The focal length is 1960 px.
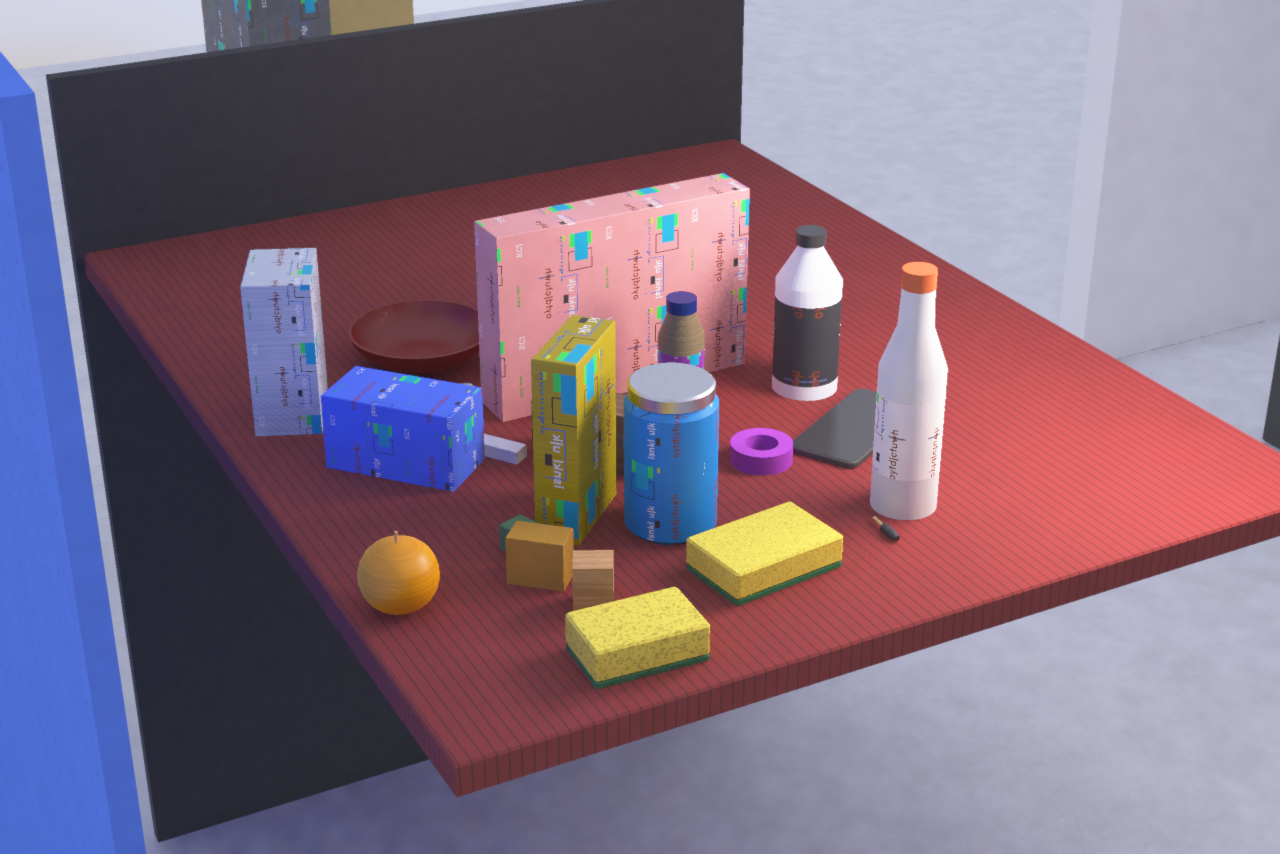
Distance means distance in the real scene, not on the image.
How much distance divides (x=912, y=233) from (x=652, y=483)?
124.00 inches

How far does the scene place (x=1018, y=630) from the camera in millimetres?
3178

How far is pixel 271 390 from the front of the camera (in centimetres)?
187.3

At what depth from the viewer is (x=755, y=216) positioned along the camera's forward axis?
2416mm

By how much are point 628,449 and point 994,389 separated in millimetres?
479

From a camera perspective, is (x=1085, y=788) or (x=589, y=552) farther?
(x=1085, y=788)

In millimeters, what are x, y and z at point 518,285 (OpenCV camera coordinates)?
(-116, -135, 1865)

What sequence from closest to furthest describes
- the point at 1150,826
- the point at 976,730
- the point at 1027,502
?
the point at 1027,502 < the point at 1150,826 < the point at 976,730

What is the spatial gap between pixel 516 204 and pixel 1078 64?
389.0cm

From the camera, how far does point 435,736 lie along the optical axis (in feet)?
4.81

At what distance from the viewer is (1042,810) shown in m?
2.77

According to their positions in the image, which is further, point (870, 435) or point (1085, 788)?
point (1085, 788)

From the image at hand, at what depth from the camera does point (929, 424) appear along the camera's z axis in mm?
1712

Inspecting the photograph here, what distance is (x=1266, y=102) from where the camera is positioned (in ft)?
13.07

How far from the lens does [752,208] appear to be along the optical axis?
244.1cm

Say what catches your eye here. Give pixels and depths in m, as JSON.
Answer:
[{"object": "bottle", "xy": [807, 320], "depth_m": 1.924}]

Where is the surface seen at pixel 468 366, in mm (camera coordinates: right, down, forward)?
(-178, -63, 2035)

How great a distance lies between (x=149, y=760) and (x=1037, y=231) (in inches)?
110.39
